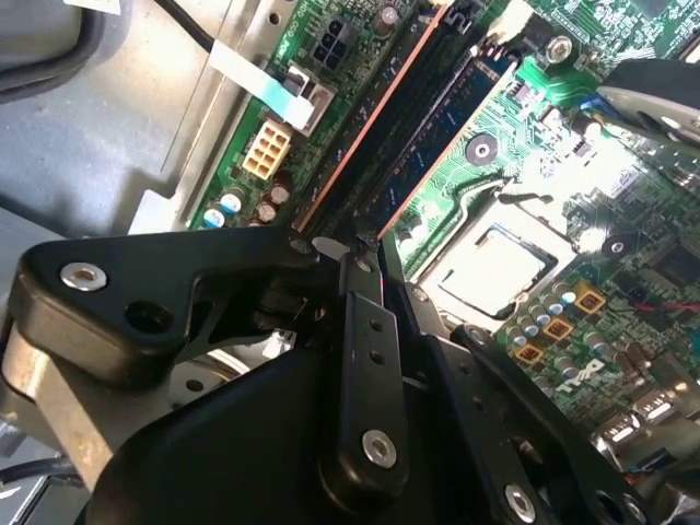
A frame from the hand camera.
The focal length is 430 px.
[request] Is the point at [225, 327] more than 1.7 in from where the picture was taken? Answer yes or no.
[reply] Yes
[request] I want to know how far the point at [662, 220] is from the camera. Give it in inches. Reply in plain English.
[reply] Relative to the camera, the point at [662, 220] sits at a depth of 6.9 in.
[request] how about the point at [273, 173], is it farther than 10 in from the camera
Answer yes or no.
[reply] No
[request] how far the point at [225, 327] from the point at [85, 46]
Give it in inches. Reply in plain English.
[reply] The point at [85, 46] lies at a distance from the point at [225, 327] of about 4.9 in.
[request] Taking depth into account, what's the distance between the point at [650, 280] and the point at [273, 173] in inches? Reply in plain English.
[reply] The distance from the point at [650, 280] to the point at [273, 173] is 6.6 in.
